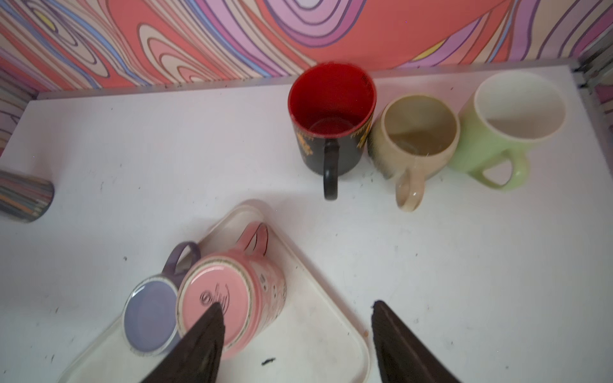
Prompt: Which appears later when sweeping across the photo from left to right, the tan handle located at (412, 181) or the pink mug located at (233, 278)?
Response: The tan handle.

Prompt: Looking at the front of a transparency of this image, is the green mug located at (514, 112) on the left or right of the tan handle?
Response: Right.

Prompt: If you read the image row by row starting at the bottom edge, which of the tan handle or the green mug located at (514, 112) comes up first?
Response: The tan handle.

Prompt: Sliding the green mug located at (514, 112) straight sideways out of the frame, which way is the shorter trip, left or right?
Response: Right.

